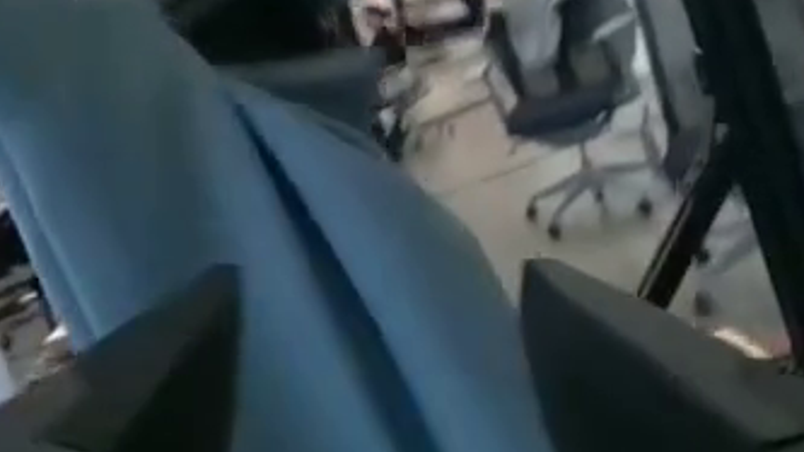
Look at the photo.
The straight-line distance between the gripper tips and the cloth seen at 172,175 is 85 millimeters.
